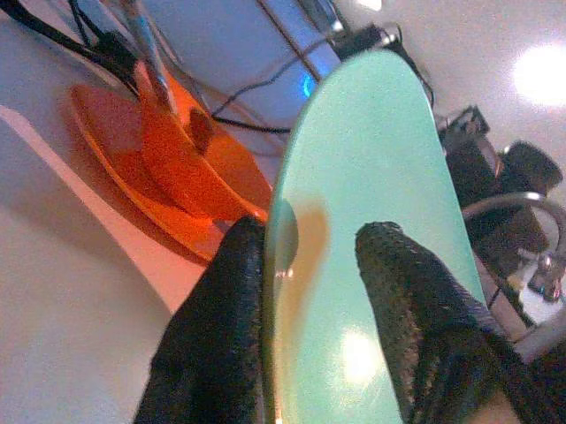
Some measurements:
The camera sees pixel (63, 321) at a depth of 13.9 centimetres.
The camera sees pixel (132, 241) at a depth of 21.2 centimetres.
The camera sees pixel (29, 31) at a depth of 29.2 centimetres.
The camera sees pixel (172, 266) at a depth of 22.9 centimetres.
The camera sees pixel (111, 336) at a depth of 15.4 centimetres.
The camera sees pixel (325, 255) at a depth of 12.1 centimetres.
